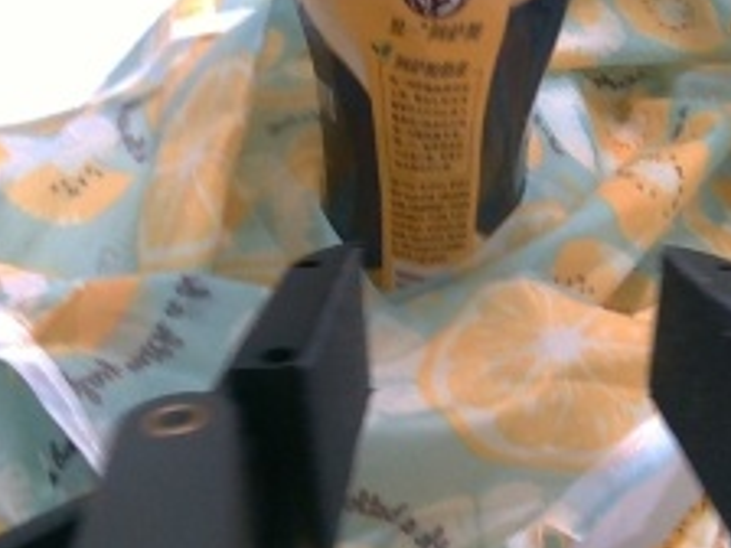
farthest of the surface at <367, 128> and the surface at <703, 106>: the surface at <703, 106>
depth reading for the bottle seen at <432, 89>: 5.6 inches
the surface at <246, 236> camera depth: 7.8 inches
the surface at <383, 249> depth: 7.2 inches
